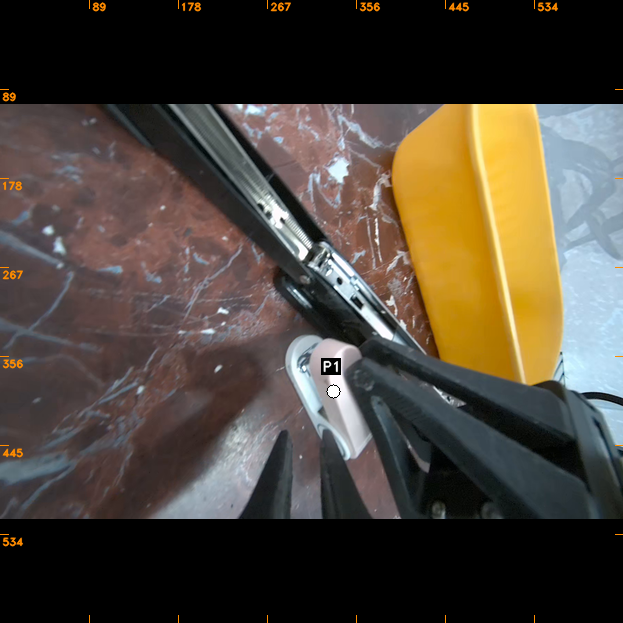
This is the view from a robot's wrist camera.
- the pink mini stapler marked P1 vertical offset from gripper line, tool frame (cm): 1 up
